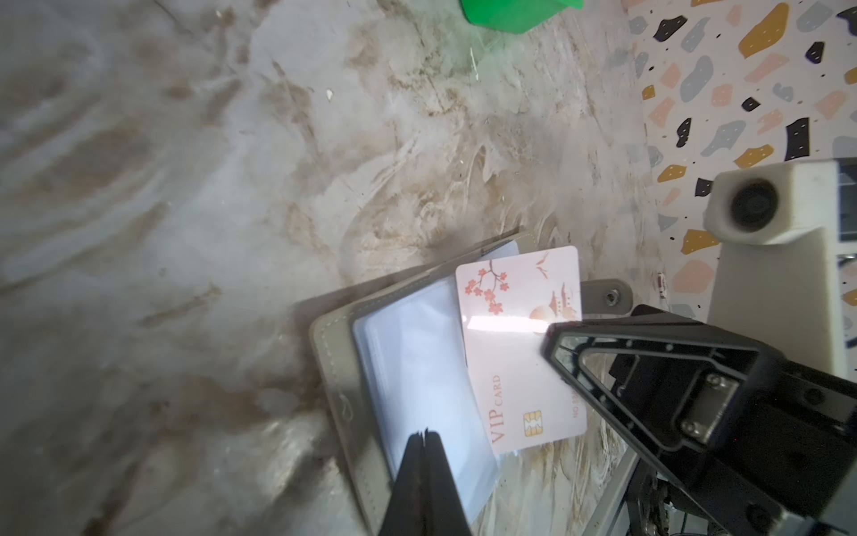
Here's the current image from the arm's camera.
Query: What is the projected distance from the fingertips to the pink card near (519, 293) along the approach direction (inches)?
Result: 2.1 in ahead.
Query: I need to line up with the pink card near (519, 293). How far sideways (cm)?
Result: It comes to 4.3 cm to the right.
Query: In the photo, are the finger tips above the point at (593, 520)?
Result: Yes.
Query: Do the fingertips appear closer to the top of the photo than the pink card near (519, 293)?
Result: No.
